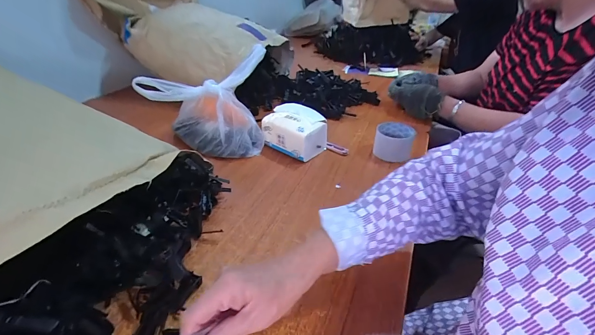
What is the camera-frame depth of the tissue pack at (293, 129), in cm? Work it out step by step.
Edge pixels: (261, 129), (327, 129)
Actual span across the line of sight ~ 15.7 cm
Span in pixels = 327 - 261 = 66 px
Focal length ~ 280 px
Distance = focal length * actual span / span in pixels = 280 * 15.7 / 66 = 66.6 cm
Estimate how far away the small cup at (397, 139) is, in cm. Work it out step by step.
Edge pixels: (374, 141), (413, 140)
Actual span across the line of sight ~ 9.4 cm
Span in pixels = sqrt((413 - 374)**2 + (141 - 140)**2) = 39 px
Distance = focal length * actual span / span in pixels = 280 * 9.4 / 39 = 67.5 cm
